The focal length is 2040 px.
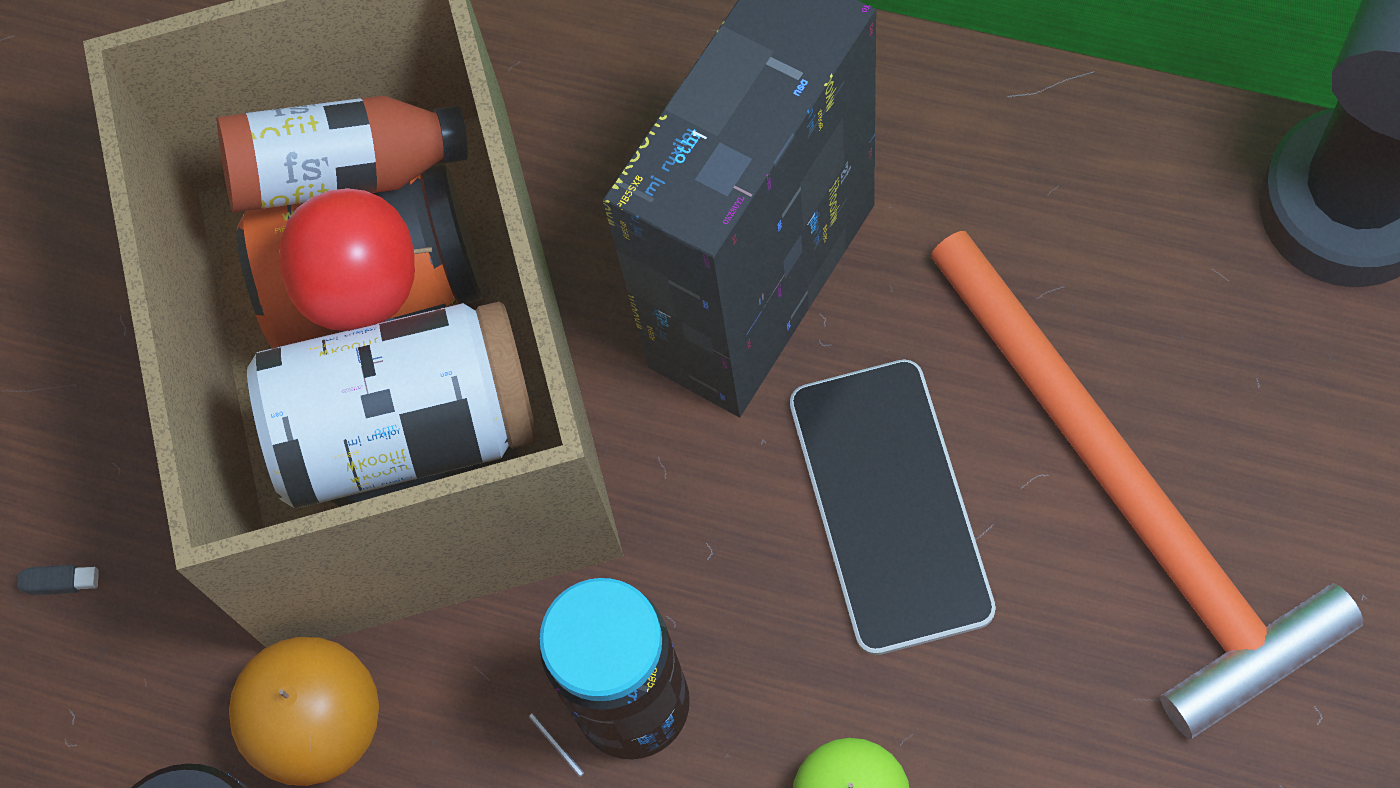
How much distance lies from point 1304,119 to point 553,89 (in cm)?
44.0

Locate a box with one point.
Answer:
[748,192]

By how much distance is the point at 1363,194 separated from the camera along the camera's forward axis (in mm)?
1091

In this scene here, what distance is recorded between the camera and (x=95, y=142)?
1.247m

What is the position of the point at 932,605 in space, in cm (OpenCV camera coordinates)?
(12.5, 11.4, 109.7)

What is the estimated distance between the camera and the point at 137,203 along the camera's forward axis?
1.056 m

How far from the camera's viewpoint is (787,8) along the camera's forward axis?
3.257ft

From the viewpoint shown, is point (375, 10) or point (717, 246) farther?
point (375, 10)

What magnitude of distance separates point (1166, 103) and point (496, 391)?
0.455m

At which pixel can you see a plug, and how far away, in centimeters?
(57, 579), 113.6 centimeters

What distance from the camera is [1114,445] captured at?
43.43 inches

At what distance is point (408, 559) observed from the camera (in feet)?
3.407

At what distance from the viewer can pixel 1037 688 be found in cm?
108.5

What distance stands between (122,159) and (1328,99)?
35.11 inches

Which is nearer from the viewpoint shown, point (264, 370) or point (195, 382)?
point (264, 370)

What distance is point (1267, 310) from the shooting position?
1151mm

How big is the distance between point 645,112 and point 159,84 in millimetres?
286

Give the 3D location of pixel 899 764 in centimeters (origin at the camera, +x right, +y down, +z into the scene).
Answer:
(10.2, 18.9, 104.2)
